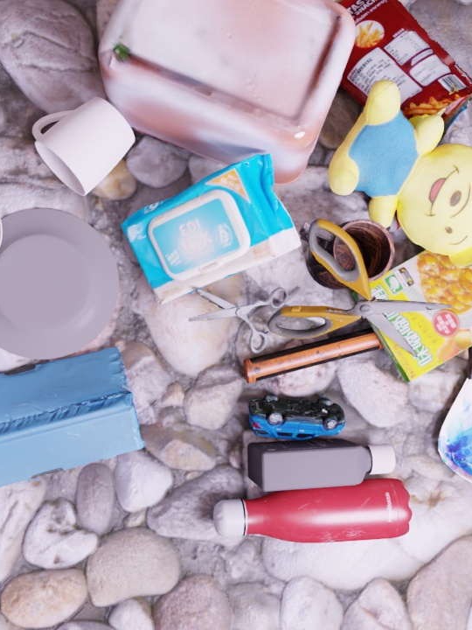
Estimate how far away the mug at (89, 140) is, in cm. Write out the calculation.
Edge pixels: (113, 106), (50, 170)
Actual span parallel to the image plane ≈ 10.4 cm
Apparent span = √((113 - 50)² + (170 - 106)²) = 90 px
Focal length ≈ 800 px
Depth = focal length × actual span / apparent span = 800 × 10.4 / 90 = 92.4 cm
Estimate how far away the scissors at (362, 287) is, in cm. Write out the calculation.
Edge pixels: (308, 244), (449, 306)
Actual span parallel to the image plane ≈ 17.6 cm
Apparent span = √((449 - 308)² + (306 - 244)²) = 154 px
Depth = focal length × actual span / apparent span = 800 × 17.6 / 154 = 91.4 cm
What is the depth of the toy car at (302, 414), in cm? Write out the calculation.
Edge pixels: (249, 415), (345, 420)
Actual span parallel to the image plane ≈ 11.8 cm
Apparent span = √((345 - 249)² + (420 - 415)²) = 96 px
Depth = focal length × actual span / apparent span = 800 × 11.8 / 96 = 98.3 cm
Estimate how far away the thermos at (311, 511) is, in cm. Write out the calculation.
Edge pixels: (213, 520), (410, 506)
Actual span parallel to the image plane ≈ 24.1 cm
Apparent span = √((410 - 213)² + (520 - 506)²) = 197 px
Depth = focal length × actual span / apparent span = 800 × 24.1 / 197 = 97.9 cm
